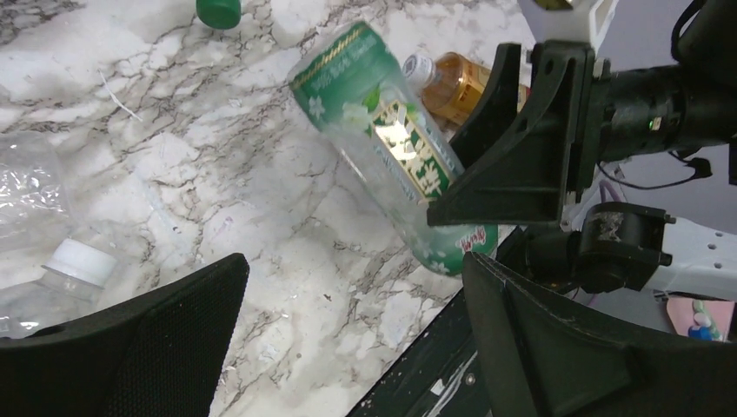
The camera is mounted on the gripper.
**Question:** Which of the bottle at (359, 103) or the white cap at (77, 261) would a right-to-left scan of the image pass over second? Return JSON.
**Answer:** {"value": "the white cap"}

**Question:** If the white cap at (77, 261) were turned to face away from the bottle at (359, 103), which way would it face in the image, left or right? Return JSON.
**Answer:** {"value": "left"}

